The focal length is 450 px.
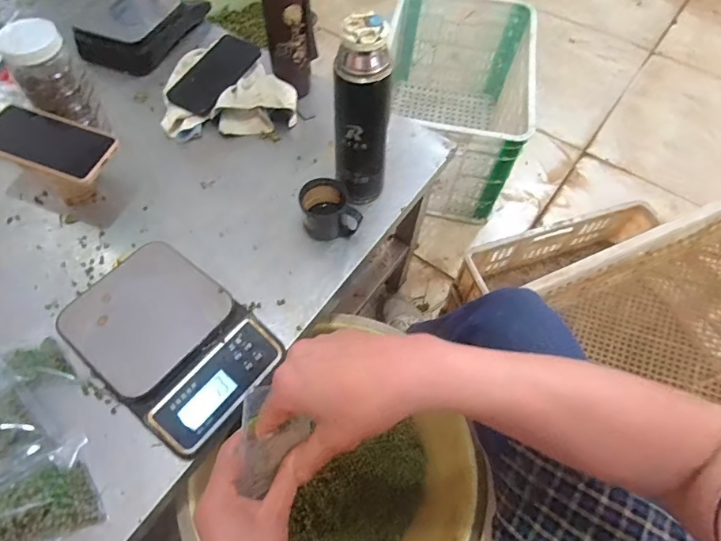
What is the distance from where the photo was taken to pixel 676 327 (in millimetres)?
838

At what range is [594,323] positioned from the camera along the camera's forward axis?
0.859 m

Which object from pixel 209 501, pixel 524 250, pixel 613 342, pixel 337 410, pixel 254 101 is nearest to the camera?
pixel 337 410

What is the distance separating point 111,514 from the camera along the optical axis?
16.39 inches

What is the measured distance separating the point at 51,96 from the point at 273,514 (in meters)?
0.597

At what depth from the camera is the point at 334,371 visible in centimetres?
27.6

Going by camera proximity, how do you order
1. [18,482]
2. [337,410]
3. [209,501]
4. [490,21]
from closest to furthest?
[337,410]
[209,501]
[18,482]
[490,21]

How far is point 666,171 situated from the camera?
4.635 ft

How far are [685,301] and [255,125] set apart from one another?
2.680 ft

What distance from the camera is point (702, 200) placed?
1428 millimetres

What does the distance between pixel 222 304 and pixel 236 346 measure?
48mm

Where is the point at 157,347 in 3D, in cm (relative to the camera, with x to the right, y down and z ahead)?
(-21.5, 8.1, 46.3)

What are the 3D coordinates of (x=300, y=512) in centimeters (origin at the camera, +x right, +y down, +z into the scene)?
(-7.9, 31.3, 57.9)

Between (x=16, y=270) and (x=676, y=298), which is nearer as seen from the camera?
(x=16, y=270)

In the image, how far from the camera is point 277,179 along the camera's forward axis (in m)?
0.658

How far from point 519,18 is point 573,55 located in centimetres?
51.1

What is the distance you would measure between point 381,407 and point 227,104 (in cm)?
58.7

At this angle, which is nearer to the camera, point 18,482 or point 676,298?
point 18,482

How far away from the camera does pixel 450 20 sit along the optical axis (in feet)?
4.333

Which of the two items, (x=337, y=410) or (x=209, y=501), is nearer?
(x=337, y=410)

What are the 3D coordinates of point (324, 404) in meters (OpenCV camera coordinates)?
(-0.023, 0.082, 0.273)

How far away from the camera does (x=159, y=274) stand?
19.85 inches

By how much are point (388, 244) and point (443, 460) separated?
0.408m
